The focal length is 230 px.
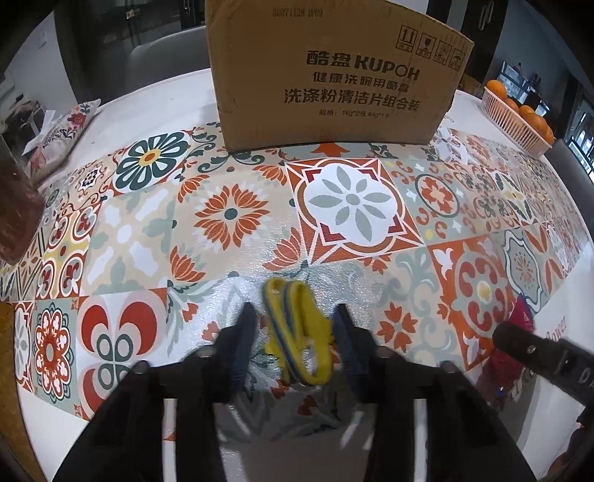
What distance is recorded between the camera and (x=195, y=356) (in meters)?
0.076

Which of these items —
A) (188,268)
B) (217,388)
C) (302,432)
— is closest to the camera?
(217,388)

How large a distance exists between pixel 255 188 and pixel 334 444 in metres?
0.181

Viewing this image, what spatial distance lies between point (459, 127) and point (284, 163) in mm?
334

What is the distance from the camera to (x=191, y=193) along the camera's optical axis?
0.545 ft

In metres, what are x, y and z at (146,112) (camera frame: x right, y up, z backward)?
(-0.231, 0.218, -0.251)

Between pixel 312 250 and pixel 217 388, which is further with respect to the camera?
pixel 312 250

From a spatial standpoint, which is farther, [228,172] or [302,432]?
[228,172]

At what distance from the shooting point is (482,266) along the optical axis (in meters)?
0.145

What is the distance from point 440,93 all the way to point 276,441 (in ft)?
1.004

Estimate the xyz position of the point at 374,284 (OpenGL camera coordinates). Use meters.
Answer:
(0.051, -0.020, -0.136)

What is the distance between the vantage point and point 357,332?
0.313 feet

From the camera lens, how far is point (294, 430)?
0.095 m

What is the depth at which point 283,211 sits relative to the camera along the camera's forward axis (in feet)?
0.523

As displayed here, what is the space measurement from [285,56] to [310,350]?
0.189m

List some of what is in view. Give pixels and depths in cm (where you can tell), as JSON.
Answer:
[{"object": "patterned tile cloth", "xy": [230, 215], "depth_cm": 15.7}, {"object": "cardboard box", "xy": [334, 78], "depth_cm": 13.7}, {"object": "table", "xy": [156, 111], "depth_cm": 24.8}, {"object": "floral cushion", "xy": [63, 130]}]

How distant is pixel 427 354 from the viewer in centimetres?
11.5

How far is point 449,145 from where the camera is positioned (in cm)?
23.1
